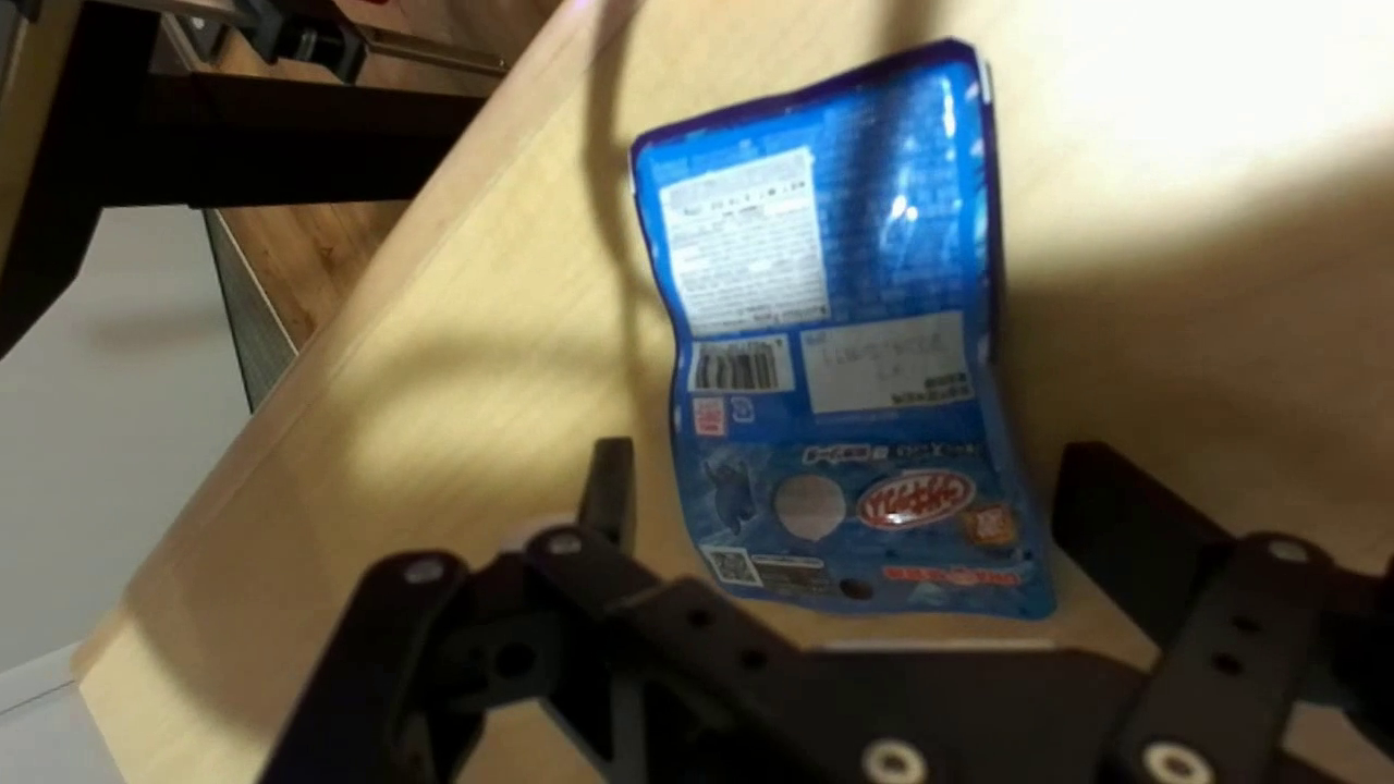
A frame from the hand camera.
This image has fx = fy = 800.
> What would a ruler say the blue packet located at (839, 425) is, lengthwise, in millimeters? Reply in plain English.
The longest side of the blue packet located at (839, 425) is approximately 116mm.
